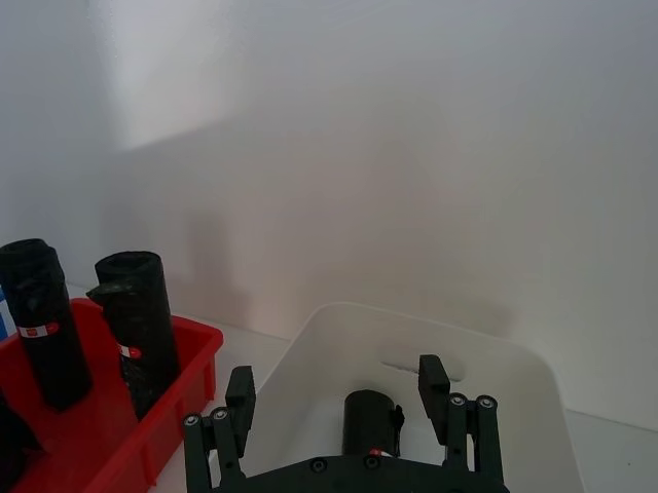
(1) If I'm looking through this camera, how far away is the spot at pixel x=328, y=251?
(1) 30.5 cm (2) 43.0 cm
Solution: (2) 43.0 cm
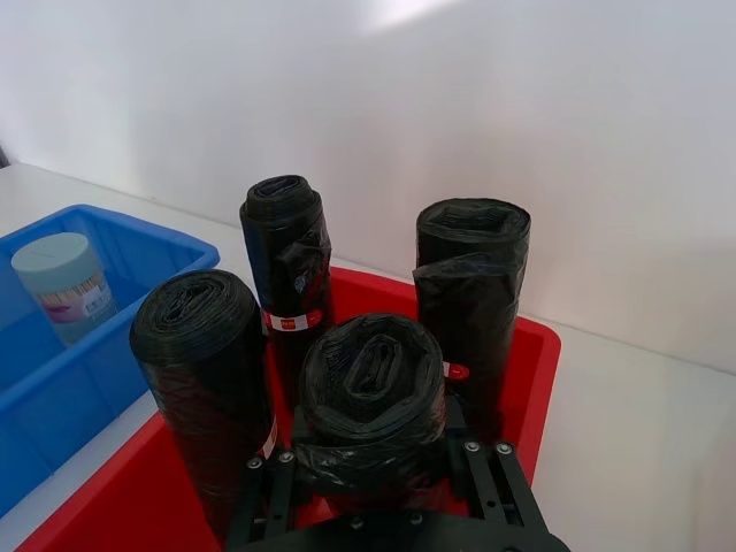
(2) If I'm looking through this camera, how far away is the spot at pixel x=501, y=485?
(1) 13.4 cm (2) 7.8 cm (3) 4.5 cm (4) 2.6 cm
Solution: (1) 13.4 cm
